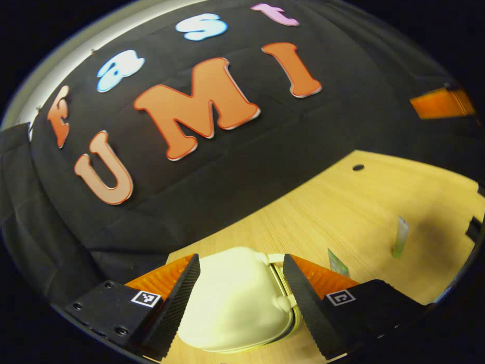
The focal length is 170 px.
Q: From the camera, how far is the spot at pixel <172, 183>, in cm? Format: JSON
A: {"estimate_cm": 61.5}
Q: What's the depth of the spot at pixel <258, 79> in this frame, in cm? Format: JSON
A: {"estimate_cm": 50.0}
Q: Depth estimate for the spot at pixel <307, 153>, please. Measure in cm. Format: JSON
A: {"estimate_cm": 65.1}
Q: Along the viewing direction, how far away is the spot at pixel <256, 263>, in cm? Format: JSON
A: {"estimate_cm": 30.5}
